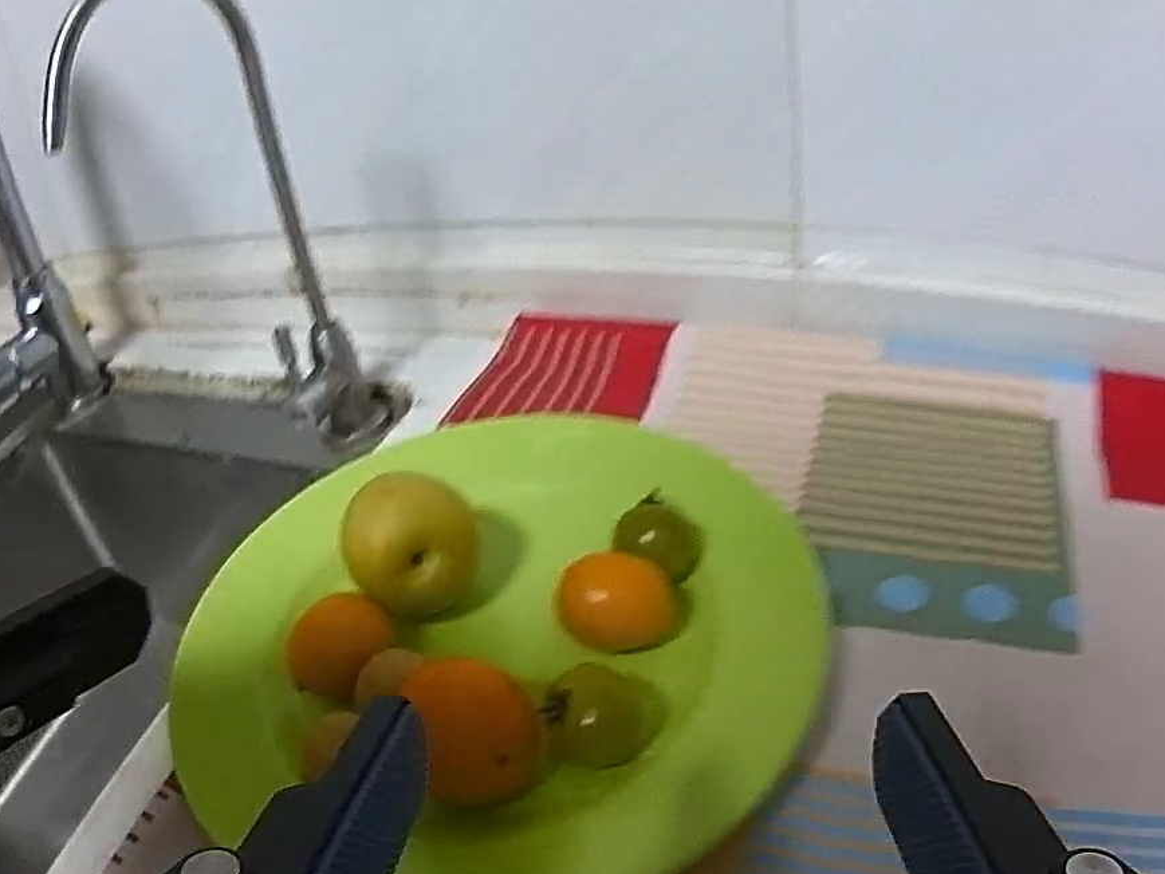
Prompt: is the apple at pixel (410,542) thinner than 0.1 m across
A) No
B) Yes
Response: B

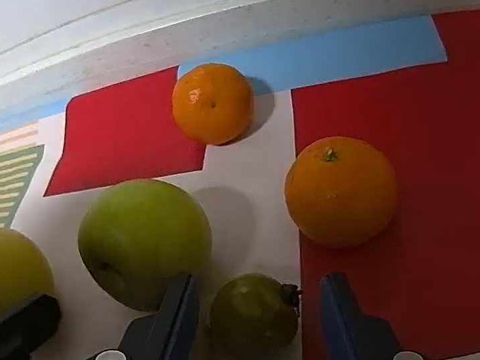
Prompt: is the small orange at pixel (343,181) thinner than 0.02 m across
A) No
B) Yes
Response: A

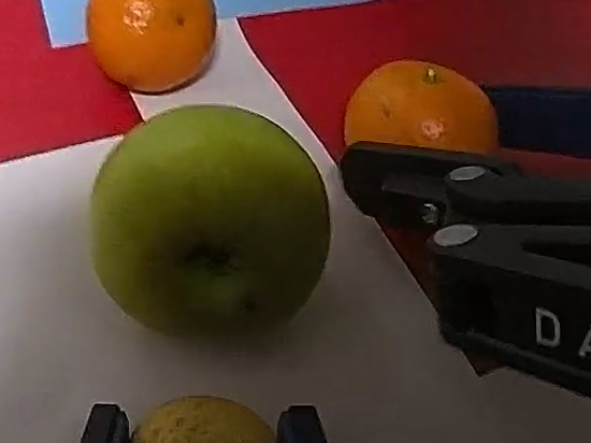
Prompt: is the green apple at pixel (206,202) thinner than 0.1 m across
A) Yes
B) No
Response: A

